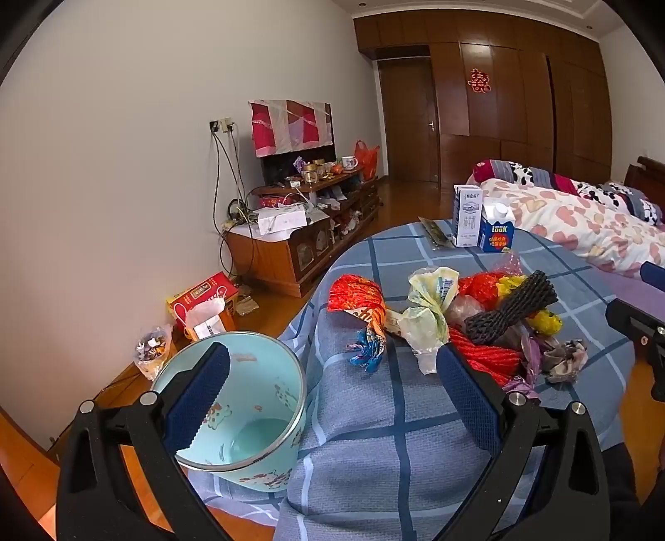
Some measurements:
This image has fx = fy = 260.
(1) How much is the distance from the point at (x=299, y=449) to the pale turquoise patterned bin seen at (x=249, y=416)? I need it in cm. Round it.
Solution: about 21 cm
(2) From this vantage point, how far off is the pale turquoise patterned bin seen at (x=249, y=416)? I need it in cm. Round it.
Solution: about 43 cm
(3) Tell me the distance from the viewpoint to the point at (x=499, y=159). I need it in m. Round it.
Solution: about 2.58 m
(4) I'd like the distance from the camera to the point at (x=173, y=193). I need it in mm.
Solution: about 1109 mm
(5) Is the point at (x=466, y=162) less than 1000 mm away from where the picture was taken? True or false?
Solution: false
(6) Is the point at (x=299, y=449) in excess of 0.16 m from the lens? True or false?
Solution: true
